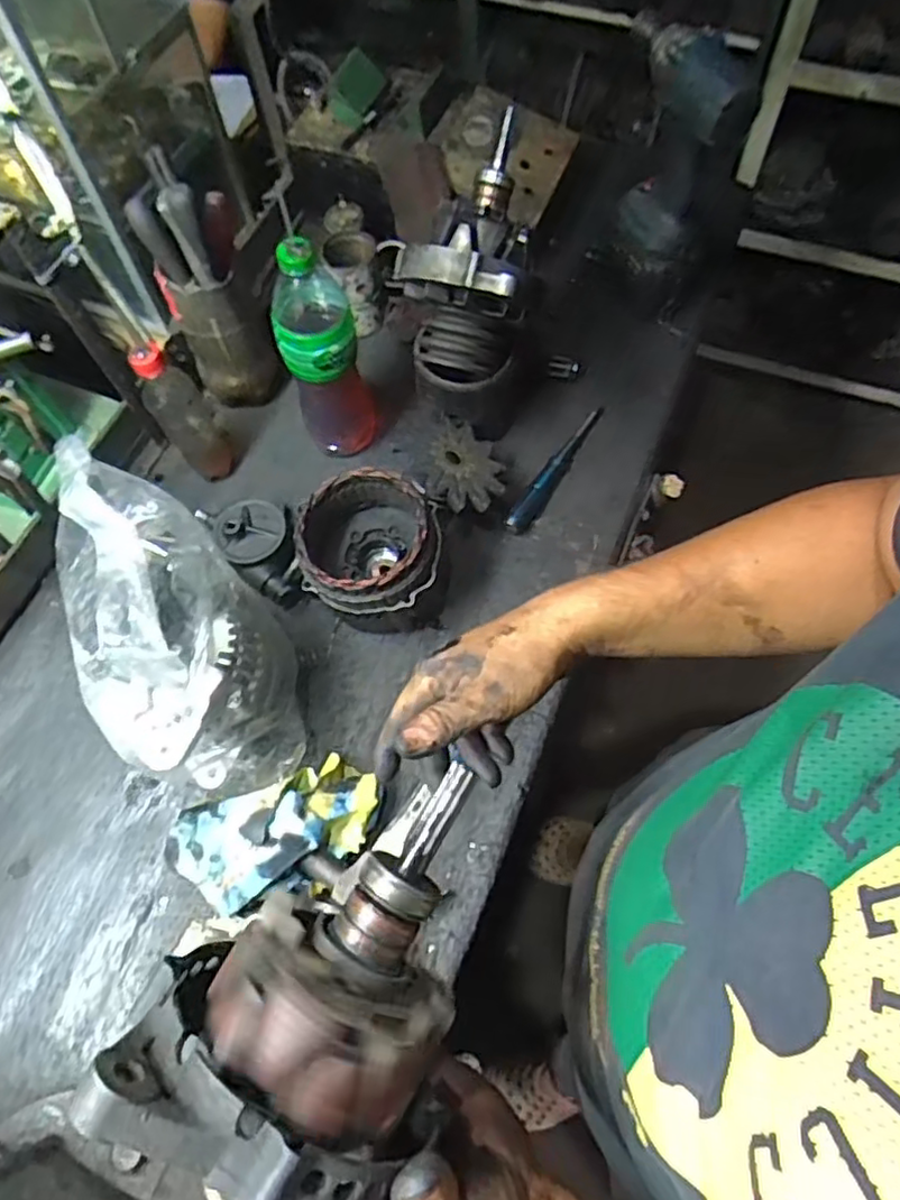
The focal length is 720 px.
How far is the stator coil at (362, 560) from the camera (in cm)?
74.5
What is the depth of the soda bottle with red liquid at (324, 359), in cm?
74.8
